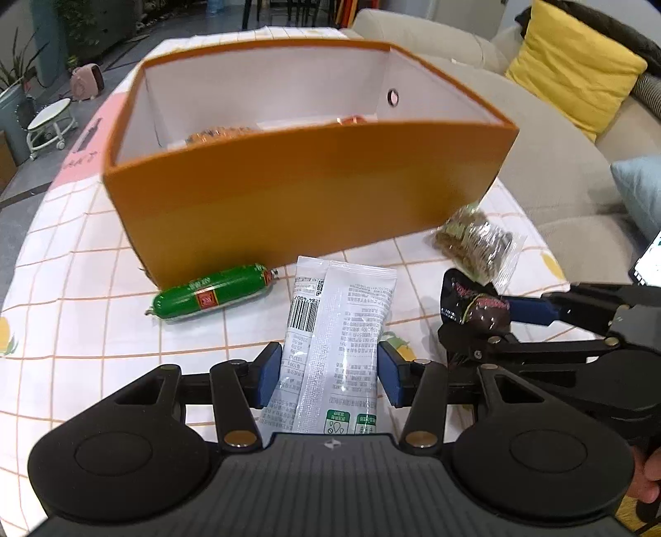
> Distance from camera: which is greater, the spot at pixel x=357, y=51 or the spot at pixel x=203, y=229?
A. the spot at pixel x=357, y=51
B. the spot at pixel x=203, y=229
A. the spot at pixel x=357, y=51
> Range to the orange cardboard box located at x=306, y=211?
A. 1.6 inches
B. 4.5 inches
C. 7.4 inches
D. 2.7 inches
C. 7.4 inches
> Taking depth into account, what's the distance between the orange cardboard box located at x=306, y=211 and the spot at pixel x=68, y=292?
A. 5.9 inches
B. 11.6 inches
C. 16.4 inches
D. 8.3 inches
D. 8.3 inches
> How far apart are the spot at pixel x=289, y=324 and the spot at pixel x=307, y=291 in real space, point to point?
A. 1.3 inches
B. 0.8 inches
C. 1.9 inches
B. 0.8 inches
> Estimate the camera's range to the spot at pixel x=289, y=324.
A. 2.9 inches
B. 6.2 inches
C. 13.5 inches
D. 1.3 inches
B. 6.2 inches
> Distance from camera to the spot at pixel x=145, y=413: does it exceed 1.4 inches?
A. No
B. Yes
B. Yes
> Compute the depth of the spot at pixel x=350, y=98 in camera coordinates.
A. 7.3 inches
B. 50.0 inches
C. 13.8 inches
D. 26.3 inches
C. 13.8 inches
